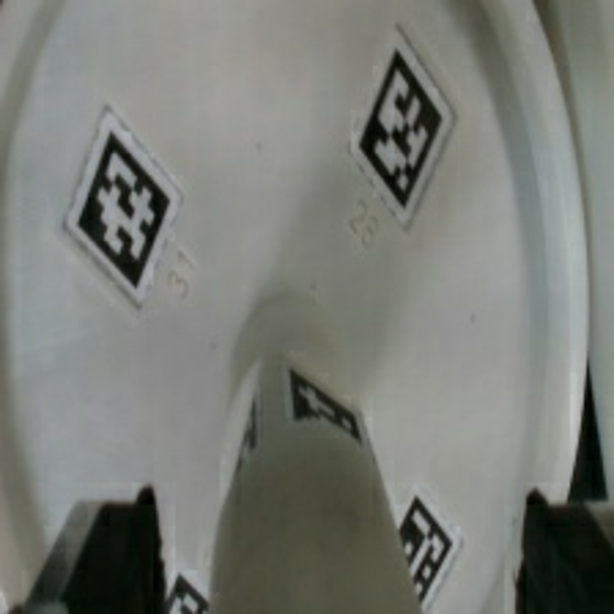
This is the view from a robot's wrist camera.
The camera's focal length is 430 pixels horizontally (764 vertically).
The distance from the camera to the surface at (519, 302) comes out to 154 mm.
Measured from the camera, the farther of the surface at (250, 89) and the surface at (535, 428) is the surface at (535, 428).
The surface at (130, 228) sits 133 mm from the camera.
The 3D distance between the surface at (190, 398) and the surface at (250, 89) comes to 60 mm.
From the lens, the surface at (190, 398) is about 145 mm away.
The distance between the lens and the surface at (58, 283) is 132 mm.
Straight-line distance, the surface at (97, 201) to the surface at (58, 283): 19 mm.
